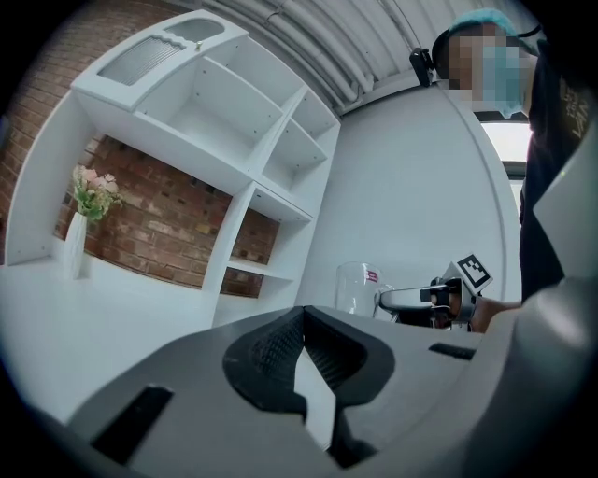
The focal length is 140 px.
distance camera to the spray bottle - not in view
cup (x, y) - (360, 289)
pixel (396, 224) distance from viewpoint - 648 mm
